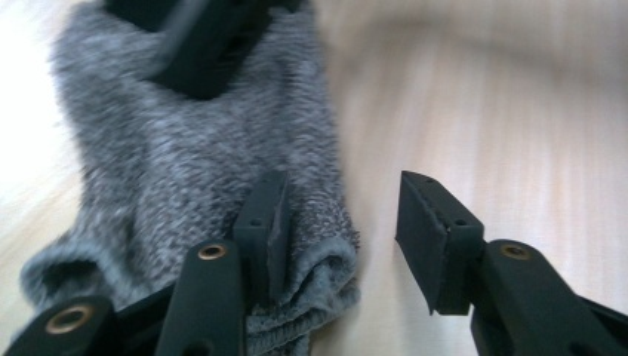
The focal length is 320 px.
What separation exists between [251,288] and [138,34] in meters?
0.084

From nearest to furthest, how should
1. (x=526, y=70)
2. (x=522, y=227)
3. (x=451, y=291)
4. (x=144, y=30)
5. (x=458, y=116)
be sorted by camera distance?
(x=451, y=291)
(x=144, y=30)
(x=522, y=227)
(x=458, y=116)
(x=526, y=70)

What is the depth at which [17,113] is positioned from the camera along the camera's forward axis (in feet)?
0.434

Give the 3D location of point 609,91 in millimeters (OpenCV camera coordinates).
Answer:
(164, -48, 176)

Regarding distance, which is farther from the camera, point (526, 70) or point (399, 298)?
point (526, 70)

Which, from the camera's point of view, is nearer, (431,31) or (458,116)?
(458,116)

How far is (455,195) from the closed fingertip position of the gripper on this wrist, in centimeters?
5.6

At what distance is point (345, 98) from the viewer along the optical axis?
0.153 m

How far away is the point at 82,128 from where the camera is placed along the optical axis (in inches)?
3.39

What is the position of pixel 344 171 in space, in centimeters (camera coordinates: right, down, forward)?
(1.3, -0.3, 13.6)

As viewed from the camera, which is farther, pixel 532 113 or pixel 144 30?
pixel 532 113

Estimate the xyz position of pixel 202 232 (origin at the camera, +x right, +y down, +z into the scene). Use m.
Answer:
(-0.026, 0.013, 0.075)

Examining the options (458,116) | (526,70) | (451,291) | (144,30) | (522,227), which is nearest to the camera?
(451,291)

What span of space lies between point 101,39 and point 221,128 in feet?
0.149

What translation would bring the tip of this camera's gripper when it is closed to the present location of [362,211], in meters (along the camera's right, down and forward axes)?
(0.009, 0.007, 0.017)

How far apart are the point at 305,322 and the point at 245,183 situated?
40 millimetres

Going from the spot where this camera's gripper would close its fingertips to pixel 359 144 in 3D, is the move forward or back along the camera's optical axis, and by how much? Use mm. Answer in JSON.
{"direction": "forward", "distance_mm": 30}

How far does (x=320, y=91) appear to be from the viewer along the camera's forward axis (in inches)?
4.27

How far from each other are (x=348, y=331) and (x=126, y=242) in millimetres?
76

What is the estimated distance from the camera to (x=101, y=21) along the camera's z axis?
97 mm

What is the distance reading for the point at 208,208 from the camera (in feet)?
0.257

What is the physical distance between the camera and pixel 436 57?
0.565ft

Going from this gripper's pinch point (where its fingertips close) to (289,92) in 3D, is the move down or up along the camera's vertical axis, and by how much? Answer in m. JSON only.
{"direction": "up", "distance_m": 0.034}

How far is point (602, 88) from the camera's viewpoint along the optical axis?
0.177m

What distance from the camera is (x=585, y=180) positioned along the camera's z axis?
0.148 m

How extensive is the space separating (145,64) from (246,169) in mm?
44

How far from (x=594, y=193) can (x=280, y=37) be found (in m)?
0.154
